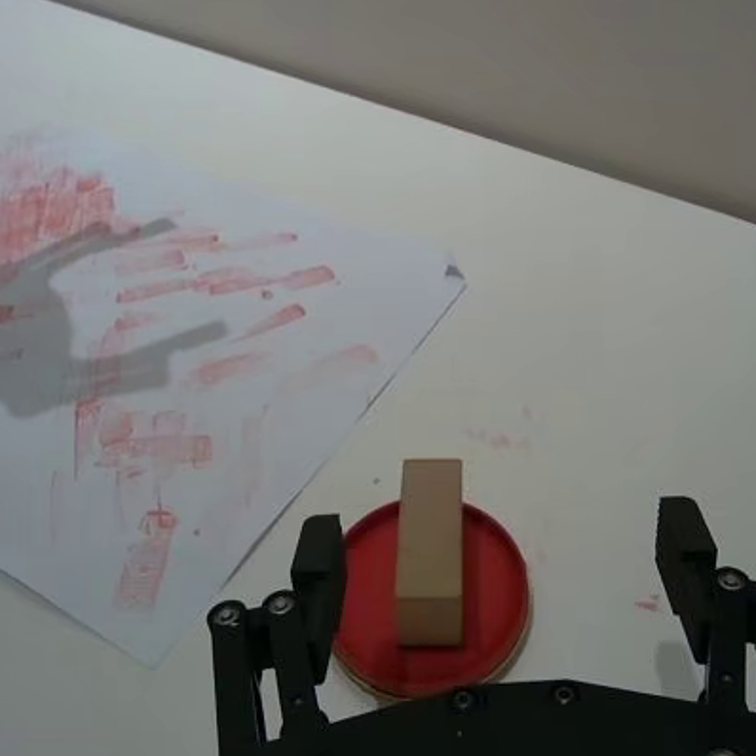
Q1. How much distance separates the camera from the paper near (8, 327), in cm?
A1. 32.3cm

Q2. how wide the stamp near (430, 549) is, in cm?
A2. 1.8cm

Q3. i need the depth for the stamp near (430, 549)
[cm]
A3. 21.2cm

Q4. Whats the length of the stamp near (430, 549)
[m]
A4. 0.055m

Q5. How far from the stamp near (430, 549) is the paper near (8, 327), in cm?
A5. 23.0cm

